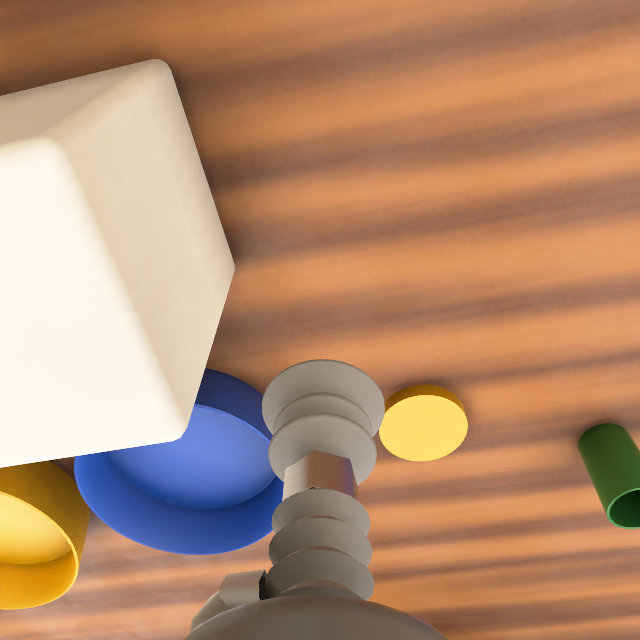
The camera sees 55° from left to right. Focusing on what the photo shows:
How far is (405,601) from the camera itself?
39.3cm

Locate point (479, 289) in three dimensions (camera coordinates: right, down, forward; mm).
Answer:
(71, -14, 270)

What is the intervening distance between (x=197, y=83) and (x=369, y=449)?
17.0 cm

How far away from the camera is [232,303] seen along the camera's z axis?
277 mm

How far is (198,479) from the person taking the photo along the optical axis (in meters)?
0.325

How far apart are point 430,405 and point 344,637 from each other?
0.783 ft

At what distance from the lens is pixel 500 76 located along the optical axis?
0.223m

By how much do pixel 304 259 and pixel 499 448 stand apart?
14.9 centimetres

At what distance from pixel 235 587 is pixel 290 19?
0.192 meters

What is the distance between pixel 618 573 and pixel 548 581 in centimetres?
4.2

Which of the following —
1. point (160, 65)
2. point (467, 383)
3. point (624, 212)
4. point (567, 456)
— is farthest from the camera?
point (567, 456)

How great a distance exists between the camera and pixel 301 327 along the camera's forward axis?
28.3 centimetres

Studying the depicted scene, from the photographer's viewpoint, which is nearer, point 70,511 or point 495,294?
point 495,294

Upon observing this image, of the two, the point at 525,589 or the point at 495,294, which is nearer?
the point at 495,294

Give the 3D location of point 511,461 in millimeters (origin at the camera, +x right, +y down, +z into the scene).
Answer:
(103, 76, 325)

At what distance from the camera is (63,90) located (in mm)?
195

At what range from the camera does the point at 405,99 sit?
0.228m

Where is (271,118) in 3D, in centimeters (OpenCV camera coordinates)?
(-1.9, -7.7, 23.3)

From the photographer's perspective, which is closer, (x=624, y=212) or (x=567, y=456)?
(x=624, y=212)

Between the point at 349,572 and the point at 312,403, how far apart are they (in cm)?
3.4

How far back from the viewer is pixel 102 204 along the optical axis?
0.147 metres

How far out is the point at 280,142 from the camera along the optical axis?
0.237m

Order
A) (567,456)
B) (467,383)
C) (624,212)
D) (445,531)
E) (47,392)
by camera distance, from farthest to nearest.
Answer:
(445,531)
(567,456)
(467,383)
(624,212)
(47,392)
